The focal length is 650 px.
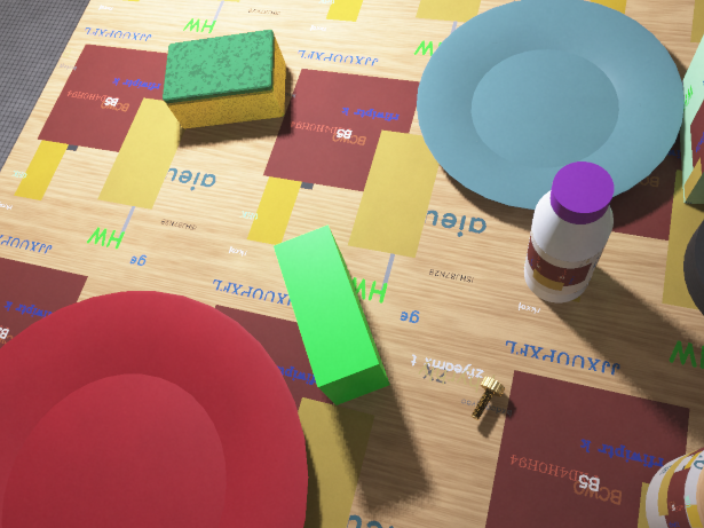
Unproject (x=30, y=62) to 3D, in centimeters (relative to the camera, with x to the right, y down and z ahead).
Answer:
(-74.7, -46.8, 150.9)

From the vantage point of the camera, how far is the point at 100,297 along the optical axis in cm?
46.6

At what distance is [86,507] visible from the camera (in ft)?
1.385

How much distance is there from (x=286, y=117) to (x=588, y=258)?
271mm

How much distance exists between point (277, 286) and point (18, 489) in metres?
0.218

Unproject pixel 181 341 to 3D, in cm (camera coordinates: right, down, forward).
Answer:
(-11.8, 5.4, 44.8)

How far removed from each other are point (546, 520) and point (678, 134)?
0.921ft

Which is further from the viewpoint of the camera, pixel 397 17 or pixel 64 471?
pixel 397 17

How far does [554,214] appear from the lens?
342mm

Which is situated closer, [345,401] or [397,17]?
[345,401]

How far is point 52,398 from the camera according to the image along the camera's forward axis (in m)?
0.455

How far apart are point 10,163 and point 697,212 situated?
539 mm

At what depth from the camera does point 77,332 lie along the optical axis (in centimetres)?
46.3

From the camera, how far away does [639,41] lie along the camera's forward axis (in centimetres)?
47.6

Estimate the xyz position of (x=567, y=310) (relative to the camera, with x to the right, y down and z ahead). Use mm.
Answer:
(141, 31, 422)

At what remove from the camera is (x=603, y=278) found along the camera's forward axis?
426 mm

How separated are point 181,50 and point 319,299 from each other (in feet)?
0.832

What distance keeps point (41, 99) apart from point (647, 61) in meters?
0.502

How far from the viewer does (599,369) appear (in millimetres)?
404

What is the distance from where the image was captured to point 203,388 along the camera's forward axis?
438 mm
